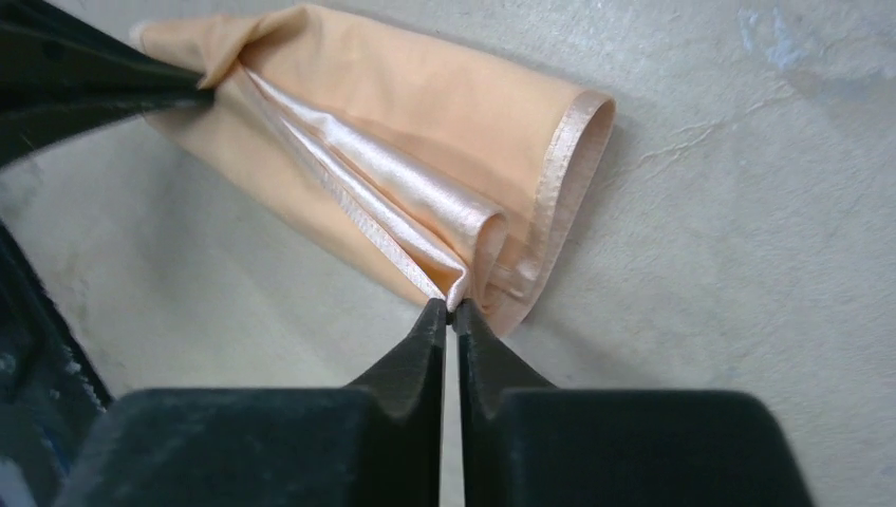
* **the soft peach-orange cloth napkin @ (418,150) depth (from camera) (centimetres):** 19
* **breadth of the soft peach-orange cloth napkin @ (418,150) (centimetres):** 10
